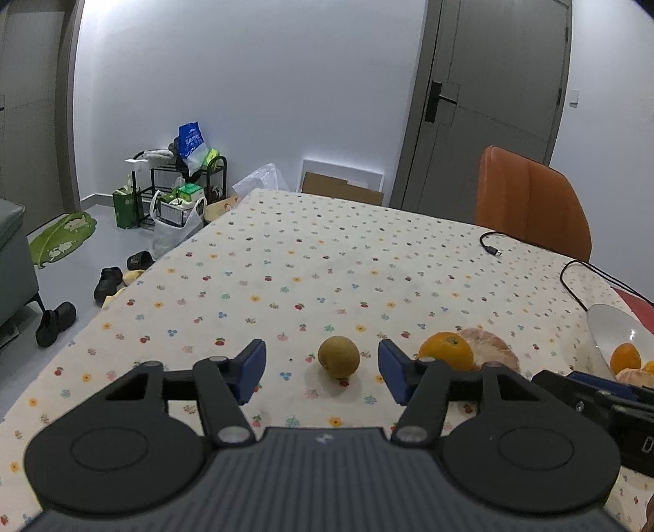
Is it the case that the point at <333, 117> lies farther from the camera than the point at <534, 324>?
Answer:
Yes.
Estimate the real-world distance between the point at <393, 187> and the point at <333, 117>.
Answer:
50.5 centimeters.
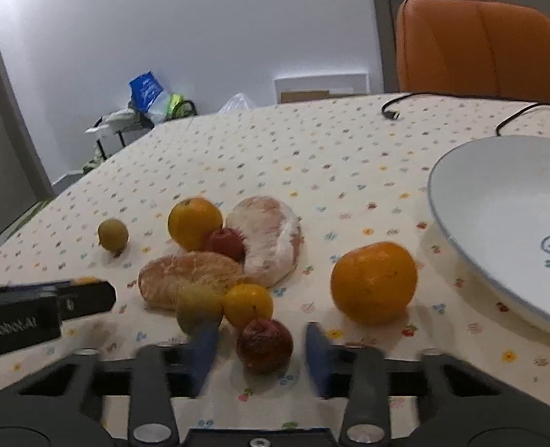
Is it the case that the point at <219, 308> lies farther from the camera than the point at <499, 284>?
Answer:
Yes.
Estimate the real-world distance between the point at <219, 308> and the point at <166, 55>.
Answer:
193.0 centimeters.
